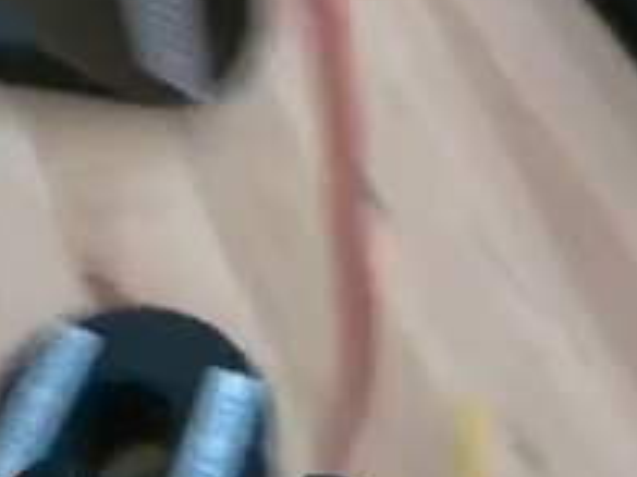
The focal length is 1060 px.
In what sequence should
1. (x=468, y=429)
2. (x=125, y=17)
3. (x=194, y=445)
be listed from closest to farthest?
(x=125, y=17) < (x=194, y=445) < (x=468, y=429)

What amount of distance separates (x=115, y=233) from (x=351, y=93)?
0.104 m

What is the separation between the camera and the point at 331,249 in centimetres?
33.4

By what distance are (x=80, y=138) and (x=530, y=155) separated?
0.152 m

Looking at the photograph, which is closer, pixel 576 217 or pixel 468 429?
pixel 468 429

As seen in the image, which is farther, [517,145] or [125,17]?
[517,145]

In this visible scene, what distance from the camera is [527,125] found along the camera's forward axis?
0.390m

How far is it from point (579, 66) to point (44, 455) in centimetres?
26.4

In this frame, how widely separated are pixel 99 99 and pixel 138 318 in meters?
0.115

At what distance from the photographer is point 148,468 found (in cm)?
23.7

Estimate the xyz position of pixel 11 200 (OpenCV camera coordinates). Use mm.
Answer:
(-92, -12, 311)

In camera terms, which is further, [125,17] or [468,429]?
[468,429]

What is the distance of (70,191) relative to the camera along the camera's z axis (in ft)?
1.045

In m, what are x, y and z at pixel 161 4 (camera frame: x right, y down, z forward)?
(-0.018, -0.026, 0.122)

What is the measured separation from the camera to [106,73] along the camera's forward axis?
0.138m

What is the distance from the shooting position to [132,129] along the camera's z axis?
0.341 m

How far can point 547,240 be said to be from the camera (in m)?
0.360

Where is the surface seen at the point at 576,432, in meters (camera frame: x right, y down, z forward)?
(0.071, 0.056, 0.319)

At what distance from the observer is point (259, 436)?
0.236 metres

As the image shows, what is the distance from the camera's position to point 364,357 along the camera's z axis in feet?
1.027

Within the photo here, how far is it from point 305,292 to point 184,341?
7.7cm

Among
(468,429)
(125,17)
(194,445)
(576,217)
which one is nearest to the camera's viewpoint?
(125,17)

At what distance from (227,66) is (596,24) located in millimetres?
331
